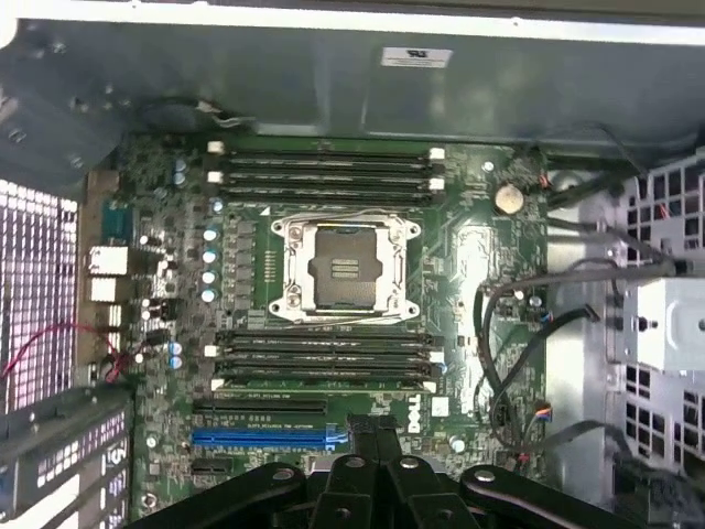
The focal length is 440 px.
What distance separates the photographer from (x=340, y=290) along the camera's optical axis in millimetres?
301

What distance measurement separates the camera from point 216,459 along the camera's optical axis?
0.971 ft

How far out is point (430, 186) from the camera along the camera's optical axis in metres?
0.294

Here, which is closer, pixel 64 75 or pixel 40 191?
pixel 64 75

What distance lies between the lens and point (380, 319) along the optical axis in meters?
0.301

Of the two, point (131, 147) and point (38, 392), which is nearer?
point (38, 392)

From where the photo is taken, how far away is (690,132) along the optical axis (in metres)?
0.278

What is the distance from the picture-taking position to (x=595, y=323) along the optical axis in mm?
319

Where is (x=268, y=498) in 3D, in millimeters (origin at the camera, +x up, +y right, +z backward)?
(-48, -17, -90)

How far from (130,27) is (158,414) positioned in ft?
0.790

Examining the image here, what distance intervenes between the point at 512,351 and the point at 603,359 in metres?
0.076

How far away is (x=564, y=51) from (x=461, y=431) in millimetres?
239

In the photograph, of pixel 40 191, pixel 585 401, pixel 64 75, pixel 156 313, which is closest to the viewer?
pixel 64 75

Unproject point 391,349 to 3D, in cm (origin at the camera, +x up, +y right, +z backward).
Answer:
(-5.6, 2.8, -30.0)

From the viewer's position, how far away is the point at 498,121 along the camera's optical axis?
27.3 centimetres

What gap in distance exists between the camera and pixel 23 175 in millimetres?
214

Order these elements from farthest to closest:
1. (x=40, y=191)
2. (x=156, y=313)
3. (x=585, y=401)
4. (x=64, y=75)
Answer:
(x=585, y=401) → (x=156, y=313) → (x=40, y=191) → (x=64, y=75)

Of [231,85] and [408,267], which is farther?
[408,267]

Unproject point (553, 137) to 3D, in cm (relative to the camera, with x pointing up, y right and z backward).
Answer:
(9.1, 13.9, -29.6)

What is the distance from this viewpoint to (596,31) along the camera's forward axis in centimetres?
16.1

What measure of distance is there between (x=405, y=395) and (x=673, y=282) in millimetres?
173

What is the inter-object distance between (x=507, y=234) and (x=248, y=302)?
0.188 metres

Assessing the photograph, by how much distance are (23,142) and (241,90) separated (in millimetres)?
107
